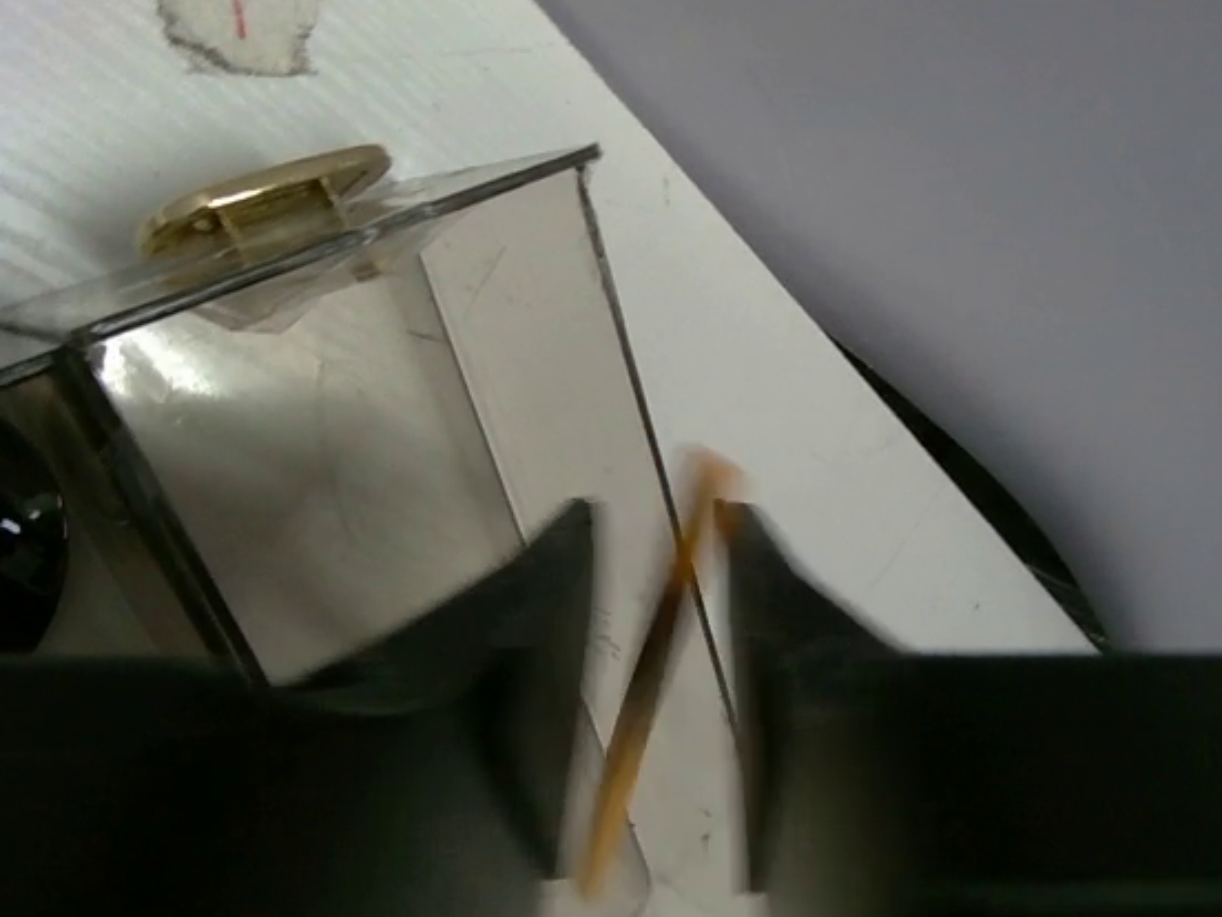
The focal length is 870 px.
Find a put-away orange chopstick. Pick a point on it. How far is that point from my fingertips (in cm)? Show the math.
Where the fingertips would meet: at (660, 518), depth ≈ 14.9 cm
Put-away orange chopstick: at (711, 472), depth ≈ 26.8 cm
Forward = object depth − fingertip depth = 26.8 − 14.9 = 11.9 cm
Right of the fingertips ≈ 1.1 cm
Down from the fingertips ≈ -0.1 cm
Total distance = √(forward² + right² + down²) = √(11.9² + 1.1² + (-0.1)²) = 12.0 cm
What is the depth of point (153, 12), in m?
0.149
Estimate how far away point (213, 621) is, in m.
0.110
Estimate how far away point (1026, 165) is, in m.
0.200
